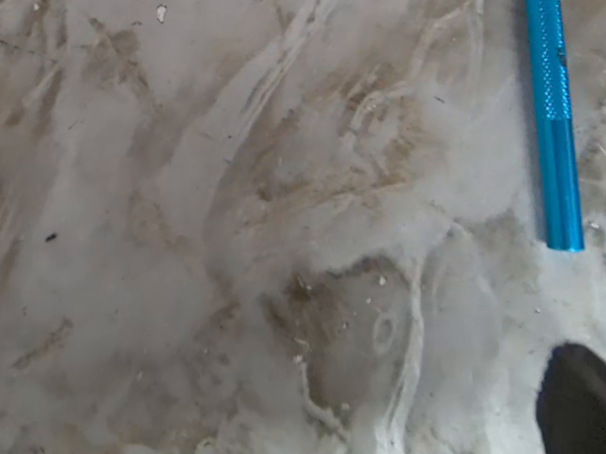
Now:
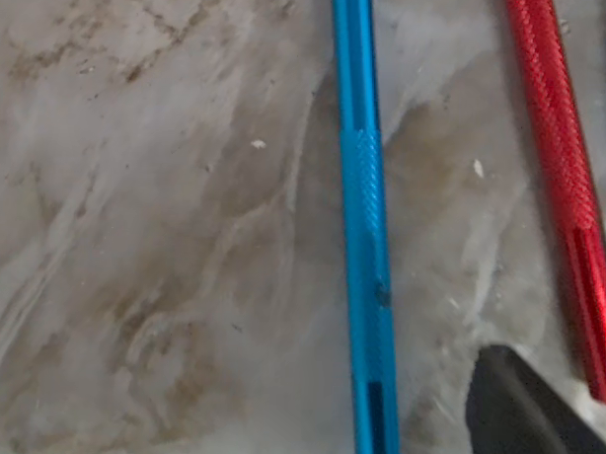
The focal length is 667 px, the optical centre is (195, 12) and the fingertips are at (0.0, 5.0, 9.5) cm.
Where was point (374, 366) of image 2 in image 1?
[556, 108]
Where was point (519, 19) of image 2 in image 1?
out of view
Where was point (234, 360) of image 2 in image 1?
[438, 123]
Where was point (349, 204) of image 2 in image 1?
out of view
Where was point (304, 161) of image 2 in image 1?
out of view
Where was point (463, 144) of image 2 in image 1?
out of view
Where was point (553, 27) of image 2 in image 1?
out of view
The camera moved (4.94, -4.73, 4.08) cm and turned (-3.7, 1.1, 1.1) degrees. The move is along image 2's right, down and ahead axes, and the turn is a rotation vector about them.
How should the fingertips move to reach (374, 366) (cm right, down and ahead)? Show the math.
In image 1: (556, 108)
Lens distortion: small
Corrected for the turn = (556, 108) rotated by (3.7, -1.1, -1.1) degrees = (539, 57)
Disparity in y = 57 − 366 = -309 px
Pixels from centre = 57 − 12 = 45 px
Depth = (focal length × move down − pixels from centre × move ahead) / disparity = (667 × (-4.73) − 45 × 4.08) / (-309) = (-3154.91 − 183.6) / (-309) = -3338.51 / (-309) = 10.8 cm
Right of the camera ≈ 2.9 cm
Down from the camera ≈ 5.4 cm
From the fingertips = (right, down, depth) − fingertips = (2.9, 5.4, 10.8) − (0.0, 5.0, 9.5) = (2.9, 0.4, 1.3) cm
Between the fingers? maybe
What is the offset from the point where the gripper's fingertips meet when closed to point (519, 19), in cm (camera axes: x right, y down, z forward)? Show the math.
In image 1: out of view, so can't triangulate
Estimated depth ≈ 11.8 cm
Right of the camera = (x − centre x) × depth / focal length = (519 − 195) × 11.8 / 667 = 5.7 cm
Down from the camera = (y − centre y) × depth / focal length = (19 − 12) × 11.8 / 667 = 0.1 cm
From the fingertips = (right, down, depth) − fingertips = (5.7, 0.1, 11.8) − (0.0, 5.0, 9.5) = (5.7, -4.9, 2.3) cm
Between the fingers? no
